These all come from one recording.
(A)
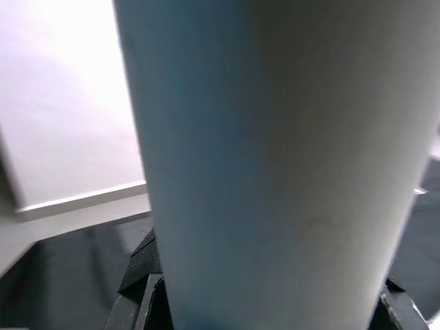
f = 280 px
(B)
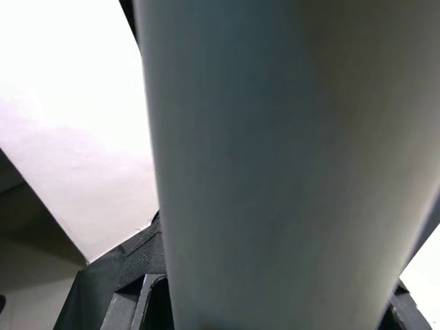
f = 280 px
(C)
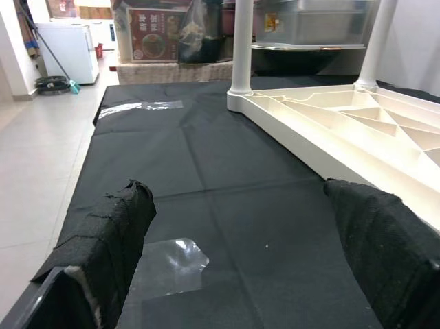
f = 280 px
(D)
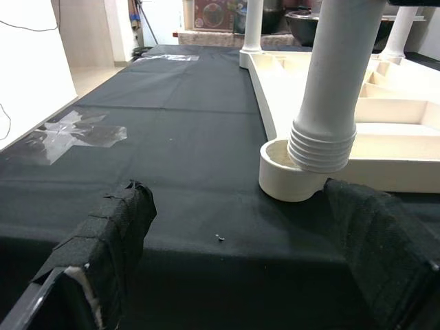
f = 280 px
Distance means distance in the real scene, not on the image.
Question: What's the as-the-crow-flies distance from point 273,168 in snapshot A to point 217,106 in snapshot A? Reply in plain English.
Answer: Straight-line distance, point 273,168 in snapshot A to point 217,106 in snapshot A: 1.3 centimeters.

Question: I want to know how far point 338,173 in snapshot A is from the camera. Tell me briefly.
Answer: The depth at point 338,173 in snapshot A is 4.5 centimeters.

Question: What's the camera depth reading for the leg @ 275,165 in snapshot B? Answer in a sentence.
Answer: The leg @ 275,165 in snapshot B has a depth from the camera of 4.5 centimeters.

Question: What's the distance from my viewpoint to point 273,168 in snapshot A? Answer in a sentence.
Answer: The distance between the lens and point 273,168 in snapshot A is 4.5 centimeters.

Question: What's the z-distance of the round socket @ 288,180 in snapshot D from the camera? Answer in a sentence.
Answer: The depth at the round socket @ 288,180 in snapshot D is 22.4 centimeters.

